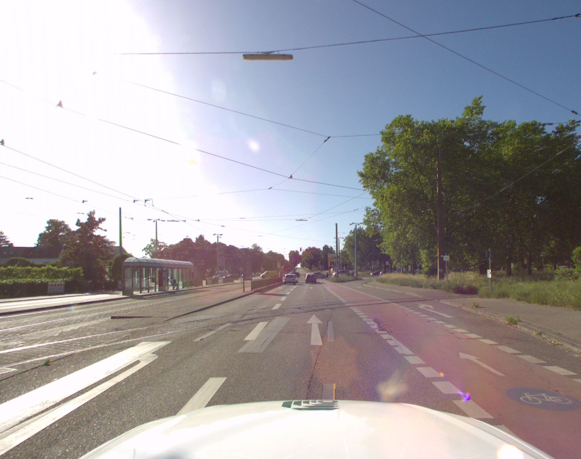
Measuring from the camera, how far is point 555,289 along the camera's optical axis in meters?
12.8

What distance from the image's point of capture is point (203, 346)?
7055 mm

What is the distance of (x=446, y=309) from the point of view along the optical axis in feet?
42.2

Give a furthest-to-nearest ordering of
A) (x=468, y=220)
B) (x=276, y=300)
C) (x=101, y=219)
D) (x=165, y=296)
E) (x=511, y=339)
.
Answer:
1. (x=101, y=219)
2. (x=468, y=220)
3. (x=165, y=296)
4. (x=276, y=300)
5. (x=511, y=339)

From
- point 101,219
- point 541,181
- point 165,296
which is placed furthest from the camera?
point 101,219

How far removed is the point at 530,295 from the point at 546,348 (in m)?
7.94

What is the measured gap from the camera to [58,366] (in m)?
5.73

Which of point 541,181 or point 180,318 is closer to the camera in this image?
point 180,318

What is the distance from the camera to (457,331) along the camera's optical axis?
8.04 m

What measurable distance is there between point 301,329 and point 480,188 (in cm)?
2601

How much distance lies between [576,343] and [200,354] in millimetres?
7192

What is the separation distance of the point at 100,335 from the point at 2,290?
26538 mm

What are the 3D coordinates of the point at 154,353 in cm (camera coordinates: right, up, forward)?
(-266, -240, 661)

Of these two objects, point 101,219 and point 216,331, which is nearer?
point 216,331

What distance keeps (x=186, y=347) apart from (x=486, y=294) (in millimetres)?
15745

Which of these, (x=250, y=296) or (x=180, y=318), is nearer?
(x=180, y=318)

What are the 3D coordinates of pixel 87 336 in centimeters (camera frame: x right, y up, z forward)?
(-500, -264, 846)

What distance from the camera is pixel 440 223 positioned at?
2741 cm

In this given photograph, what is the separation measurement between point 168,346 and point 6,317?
421 inches

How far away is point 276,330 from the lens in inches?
342

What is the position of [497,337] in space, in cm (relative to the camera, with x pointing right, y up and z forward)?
(470, -241, 733)

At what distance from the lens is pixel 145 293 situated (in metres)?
28.8

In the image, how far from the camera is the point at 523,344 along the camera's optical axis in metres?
6.59
